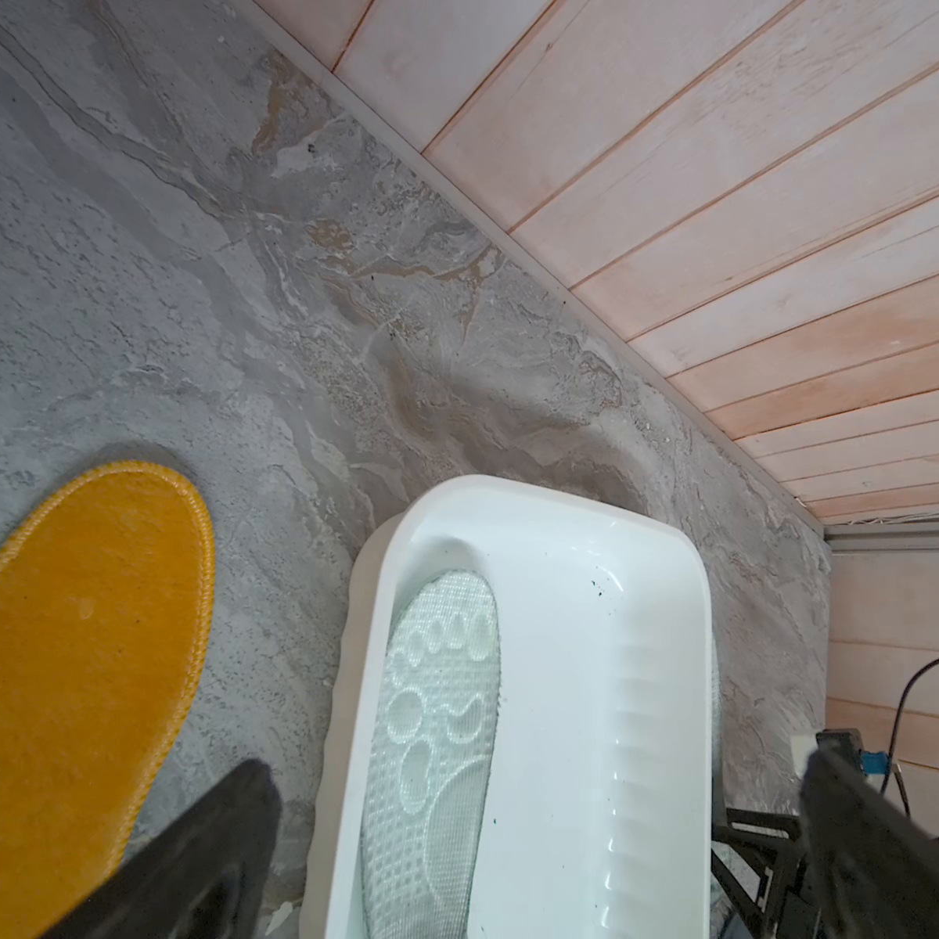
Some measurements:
Operator: Is the gripper to the left of the fuzzy yellow insole in the image? Write 1 for yes and 0 for no.
Robot: 0
Operator: At what distance from the camera does the fuzzy yellow insole appear? No need to be exact.
Robot: about 19 cm
